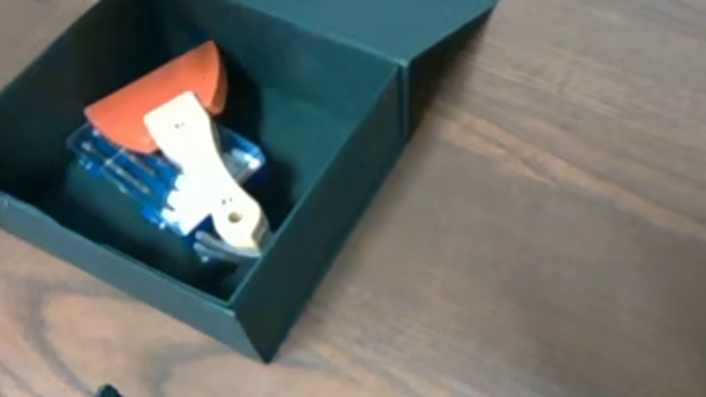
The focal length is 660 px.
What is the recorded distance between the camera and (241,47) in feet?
1.554

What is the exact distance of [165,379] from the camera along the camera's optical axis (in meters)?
0.388

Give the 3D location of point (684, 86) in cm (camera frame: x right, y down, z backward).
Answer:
(25.5, -8.7, -48.3)

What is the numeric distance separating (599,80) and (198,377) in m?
0.353

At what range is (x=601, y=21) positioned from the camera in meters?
0.525

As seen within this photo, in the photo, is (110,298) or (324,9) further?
(324,9)

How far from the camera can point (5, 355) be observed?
0.404m

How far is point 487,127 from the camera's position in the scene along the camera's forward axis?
1.551 ft

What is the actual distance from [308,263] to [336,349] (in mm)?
53

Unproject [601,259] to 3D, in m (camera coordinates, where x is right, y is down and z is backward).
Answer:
(0.160, 0.039, -0.409)

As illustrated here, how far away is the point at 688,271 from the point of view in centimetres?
40.0

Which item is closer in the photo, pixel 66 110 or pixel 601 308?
pixel 601 308

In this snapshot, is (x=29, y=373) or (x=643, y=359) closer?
(x=643, y=359)

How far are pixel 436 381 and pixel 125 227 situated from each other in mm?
222

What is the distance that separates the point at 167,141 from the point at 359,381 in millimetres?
186

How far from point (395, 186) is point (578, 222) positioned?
0.411 feet

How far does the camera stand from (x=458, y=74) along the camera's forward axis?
1.645ft

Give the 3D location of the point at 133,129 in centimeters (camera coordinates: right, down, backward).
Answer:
(-13.5, -4.3, -43.2)

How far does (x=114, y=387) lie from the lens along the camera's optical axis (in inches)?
15.13

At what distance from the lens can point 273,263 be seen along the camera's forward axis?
343 millimetres

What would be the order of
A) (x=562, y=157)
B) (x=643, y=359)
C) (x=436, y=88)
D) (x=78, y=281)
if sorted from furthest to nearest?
(x=436, y=88) > (x=562, y=157) > (x=78, y=281) > (x=643, y=359)

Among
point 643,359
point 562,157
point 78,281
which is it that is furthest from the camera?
point 562,157

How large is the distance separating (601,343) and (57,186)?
0.366 meters
